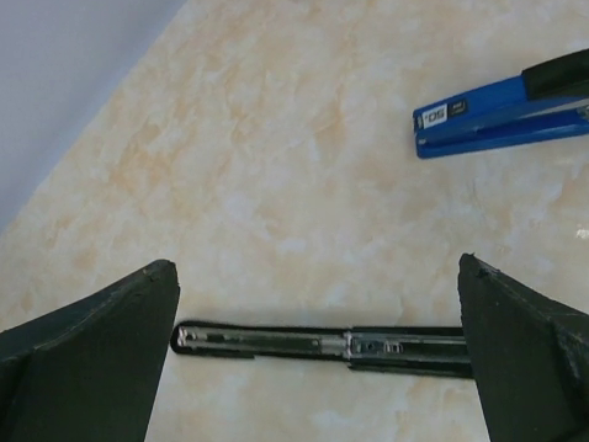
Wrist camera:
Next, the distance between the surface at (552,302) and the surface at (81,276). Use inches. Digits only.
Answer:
17.6
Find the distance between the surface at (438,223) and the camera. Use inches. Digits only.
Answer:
14.3
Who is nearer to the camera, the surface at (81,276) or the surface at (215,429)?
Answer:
surface at (215,429)
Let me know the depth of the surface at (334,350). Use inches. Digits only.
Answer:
13.2
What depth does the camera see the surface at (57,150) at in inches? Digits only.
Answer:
21.0
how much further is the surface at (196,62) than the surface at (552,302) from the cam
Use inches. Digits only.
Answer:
15.9
